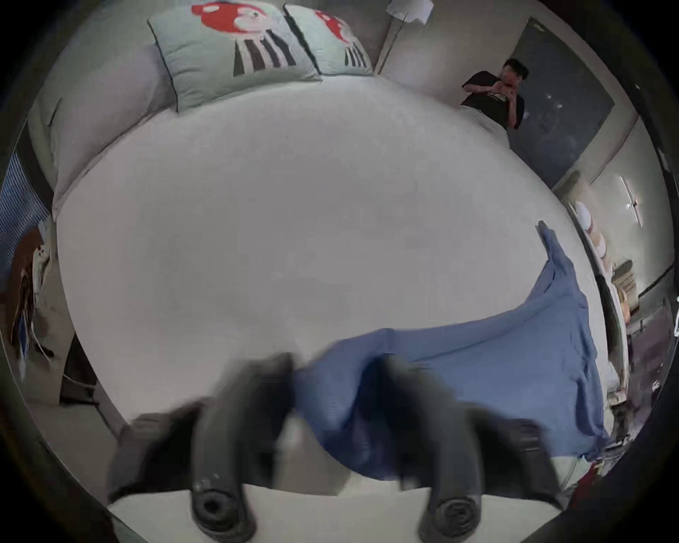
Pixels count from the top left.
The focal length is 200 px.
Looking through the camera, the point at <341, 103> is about 324 mm away.
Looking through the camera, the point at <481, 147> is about 451 mm away.
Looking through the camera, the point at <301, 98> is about 304 mm away.
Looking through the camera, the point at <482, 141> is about 505 mm away.
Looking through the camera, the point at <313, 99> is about 310 mm away.
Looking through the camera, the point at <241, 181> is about 170 mm away.
